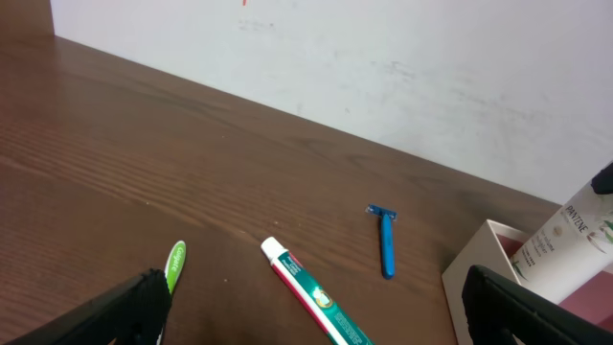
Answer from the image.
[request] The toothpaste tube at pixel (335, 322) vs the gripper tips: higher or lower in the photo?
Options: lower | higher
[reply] lower
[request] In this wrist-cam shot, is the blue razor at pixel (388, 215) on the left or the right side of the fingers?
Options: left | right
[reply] right
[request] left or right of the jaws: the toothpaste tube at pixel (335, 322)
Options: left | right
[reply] right
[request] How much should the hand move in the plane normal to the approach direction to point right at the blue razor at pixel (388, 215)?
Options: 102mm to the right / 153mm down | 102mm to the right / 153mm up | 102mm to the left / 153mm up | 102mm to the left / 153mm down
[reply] 102mm to the right / 153mm down
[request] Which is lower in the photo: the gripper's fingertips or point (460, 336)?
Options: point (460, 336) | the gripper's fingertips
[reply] point (460, 336)
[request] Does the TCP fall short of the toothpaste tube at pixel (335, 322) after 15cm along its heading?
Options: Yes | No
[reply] No
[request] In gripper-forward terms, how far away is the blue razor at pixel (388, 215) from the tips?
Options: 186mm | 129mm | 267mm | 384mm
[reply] 267mm
